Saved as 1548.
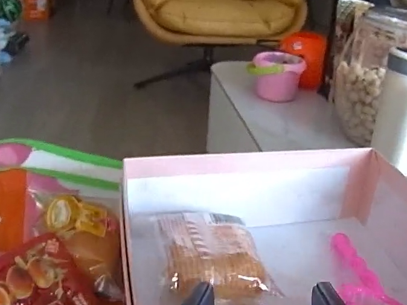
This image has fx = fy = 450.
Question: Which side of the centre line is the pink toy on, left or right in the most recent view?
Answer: Right.

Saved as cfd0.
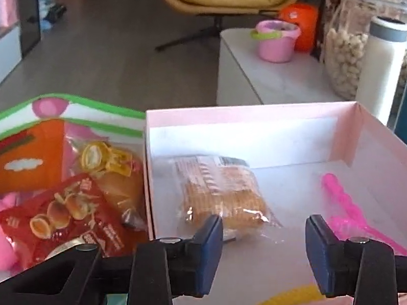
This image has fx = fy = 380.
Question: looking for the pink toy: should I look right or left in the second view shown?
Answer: Right.

